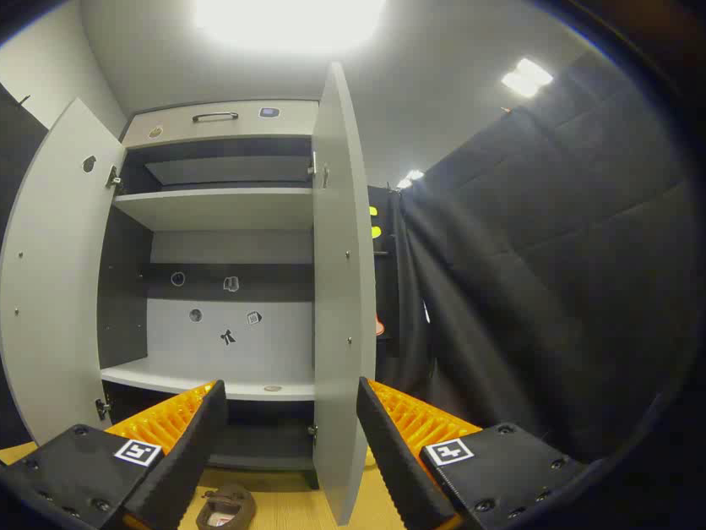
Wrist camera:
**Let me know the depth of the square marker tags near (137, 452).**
4.3 centimetres

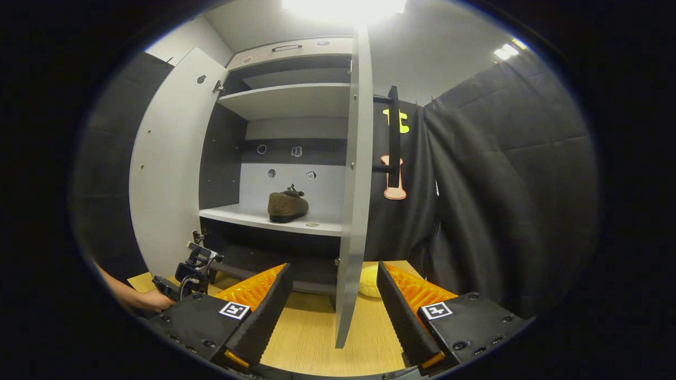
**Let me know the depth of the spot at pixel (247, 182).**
71.1 centimetres

